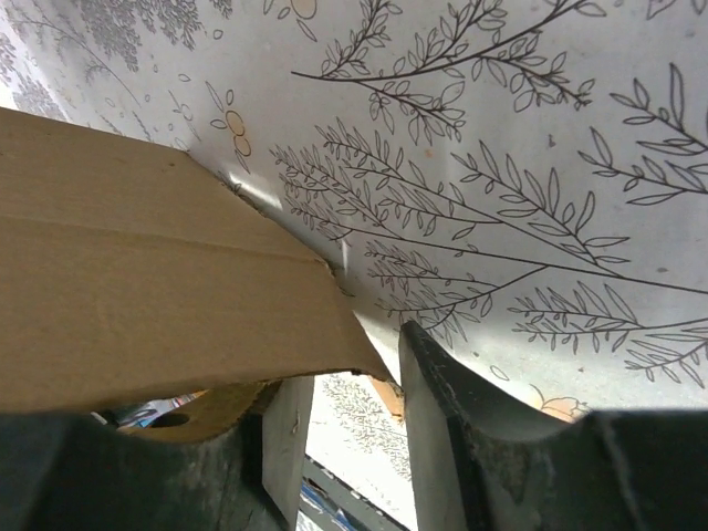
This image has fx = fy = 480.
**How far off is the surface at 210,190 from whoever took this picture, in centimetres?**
That's 17.9 cm.

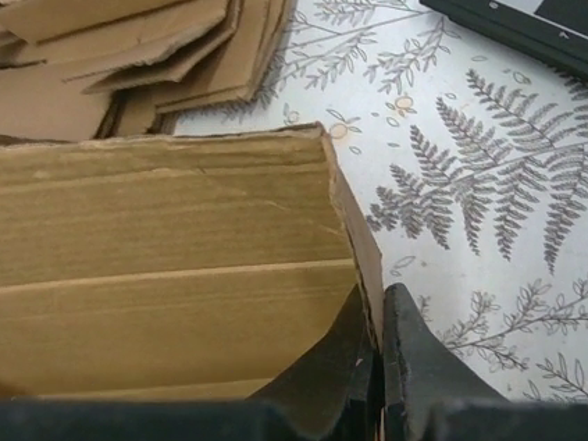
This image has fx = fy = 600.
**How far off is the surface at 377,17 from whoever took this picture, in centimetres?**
That's 30.3 cm.

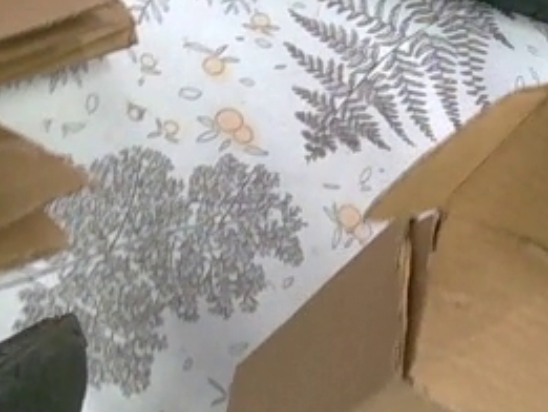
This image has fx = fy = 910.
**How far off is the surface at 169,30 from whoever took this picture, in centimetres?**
That's 35.8 cm.

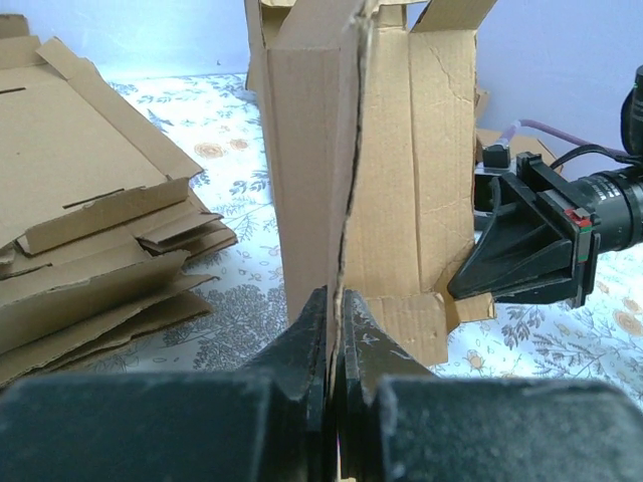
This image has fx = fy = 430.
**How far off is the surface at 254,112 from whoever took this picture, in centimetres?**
That's 61.6 cm.

